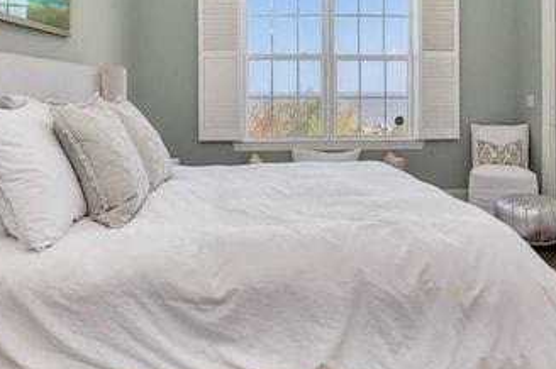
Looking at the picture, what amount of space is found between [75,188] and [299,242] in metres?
0.81

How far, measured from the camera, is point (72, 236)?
1.58 meters

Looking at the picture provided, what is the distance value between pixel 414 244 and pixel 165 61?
362cm

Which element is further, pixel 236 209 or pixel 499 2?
pixel 499 2

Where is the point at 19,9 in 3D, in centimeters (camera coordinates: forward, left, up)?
(239, 126, 86)

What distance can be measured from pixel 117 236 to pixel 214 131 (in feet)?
10.1

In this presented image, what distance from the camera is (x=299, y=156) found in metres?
4.53

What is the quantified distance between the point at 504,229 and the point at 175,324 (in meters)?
1.02

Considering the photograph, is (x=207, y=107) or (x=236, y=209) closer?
(x=236, y=209)

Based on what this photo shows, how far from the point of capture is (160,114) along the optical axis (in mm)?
4581

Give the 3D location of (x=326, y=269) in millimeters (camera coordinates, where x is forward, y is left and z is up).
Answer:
(1428, -139, -234)

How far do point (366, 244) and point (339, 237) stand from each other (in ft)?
0.27

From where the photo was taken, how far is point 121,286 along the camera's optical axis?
4.62ft

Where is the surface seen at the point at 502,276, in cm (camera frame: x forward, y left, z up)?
(139, -62, -25)

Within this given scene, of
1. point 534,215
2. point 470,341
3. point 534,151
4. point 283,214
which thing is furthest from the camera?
point 534,151

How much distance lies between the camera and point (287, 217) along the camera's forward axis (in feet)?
5.85

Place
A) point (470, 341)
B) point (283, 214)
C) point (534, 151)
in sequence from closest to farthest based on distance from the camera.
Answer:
point (470, 341) < point (283, 214) < point (534, 151)

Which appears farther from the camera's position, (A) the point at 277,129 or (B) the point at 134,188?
(A) the point at 277,129

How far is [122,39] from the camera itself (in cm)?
411

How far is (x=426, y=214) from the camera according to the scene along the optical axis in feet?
5.56

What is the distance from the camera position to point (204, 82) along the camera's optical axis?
4514 millimetres

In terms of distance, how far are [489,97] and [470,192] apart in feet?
3.52

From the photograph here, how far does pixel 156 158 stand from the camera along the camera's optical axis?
2.41 m
